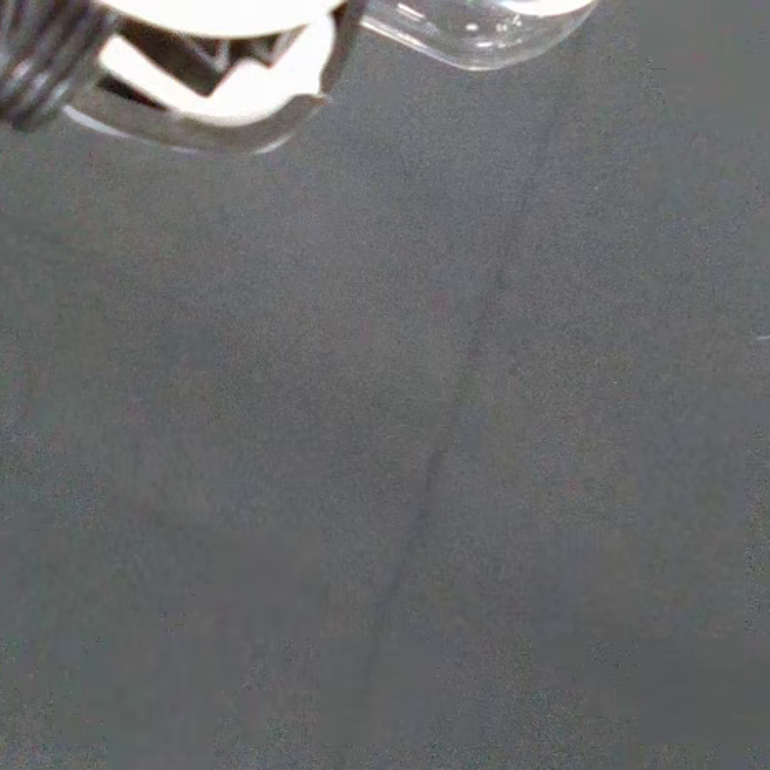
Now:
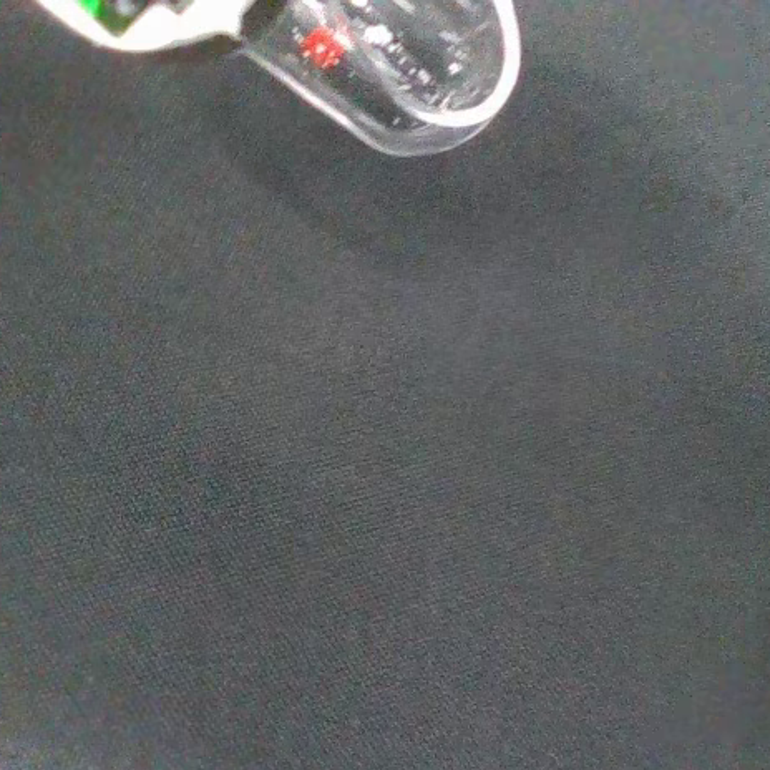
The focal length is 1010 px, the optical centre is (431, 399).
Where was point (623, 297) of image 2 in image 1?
[383, 294]
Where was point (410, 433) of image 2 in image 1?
[257, 354]
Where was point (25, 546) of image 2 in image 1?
[49, 388]
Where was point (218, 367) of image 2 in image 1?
[155, 307]
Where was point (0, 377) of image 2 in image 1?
[39, 299]
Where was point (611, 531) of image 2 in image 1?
[361, 418]
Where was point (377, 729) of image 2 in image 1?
[226, 501]
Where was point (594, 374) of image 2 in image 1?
[362, 334]
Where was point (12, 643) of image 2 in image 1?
[41, 435]
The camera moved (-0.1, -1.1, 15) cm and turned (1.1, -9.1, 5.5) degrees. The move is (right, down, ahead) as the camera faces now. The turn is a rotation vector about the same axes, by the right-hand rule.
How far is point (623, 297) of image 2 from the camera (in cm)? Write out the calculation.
Match in image 1: (383, 294)
Lens distortion: small
Corrected for the turn = (383, 294) rotated by (-1.1, 9.1, -5.5) degrees = (535, 311)
Parallax in x = 535 − 623 = -88 px
Pixels from centre = 535 − 431 = 104 px
Depth = (focal length × move right − pixels from centre × move ahead) ÷ parallax = (1010 × (-0.1) − 104 × 15) ÷ (-88) = (-101 − 1560) ÷ (-88) = -1661 ÷ (-88) = 18.9 cm
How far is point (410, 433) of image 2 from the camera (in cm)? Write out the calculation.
Match in image 1: (257, 354)
Lens distortion: small
Corrected for the turn = (257, 354) rotated by (-1.1, 9.1, -5.5) degrees = (416, 383)
Parallax in y = 383 − 433 = -50 px
Pixels from centre = 383 − 399 = -16 px
Depth = (focal length × move down − pixels from centre × move ahead) ÷ parallax = (1010 × (-1.1) − (-16) × 15) ÷ (-50) = (-1111 − (-240)) ÷ (-50) = -871 ÷ (-50) = 17.4 cm
